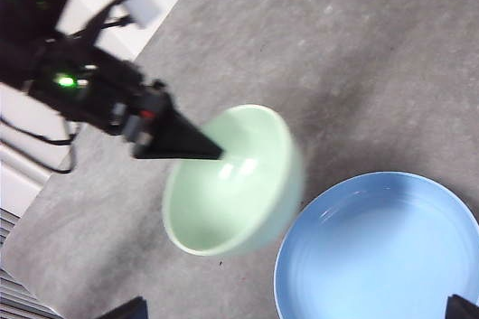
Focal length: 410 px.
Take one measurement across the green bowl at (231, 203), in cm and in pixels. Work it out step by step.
Physical size ≈ 14.4 cm
Edges: (191, 252), (283, 121)
Size in pixels = √((283 − 191)² + (252 − 121)²) = 160 px
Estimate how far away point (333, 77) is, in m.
0.557
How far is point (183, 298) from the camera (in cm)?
48.5
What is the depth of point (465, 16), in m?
0.502
